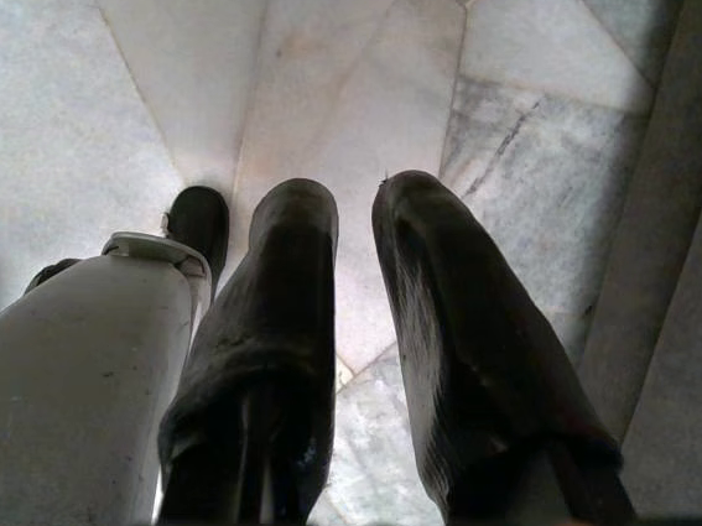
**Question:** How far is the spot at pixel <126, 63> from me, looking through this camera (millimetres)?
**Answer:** 593 millimetres

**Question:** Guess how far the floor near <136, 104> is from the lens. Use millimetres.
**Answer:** 600 millimetres

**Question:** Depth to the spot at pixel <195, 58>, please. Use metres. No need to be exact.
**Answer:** 0.60 metres

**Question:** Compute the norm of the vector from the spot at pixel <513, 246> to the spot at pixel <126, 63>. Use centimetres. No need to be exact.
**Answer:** 55 centimetres

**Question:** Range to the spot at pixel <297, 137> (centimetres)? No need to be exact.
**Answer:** 63 centimetres

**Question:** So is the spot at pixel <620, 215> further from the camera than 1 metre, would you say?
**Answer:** no

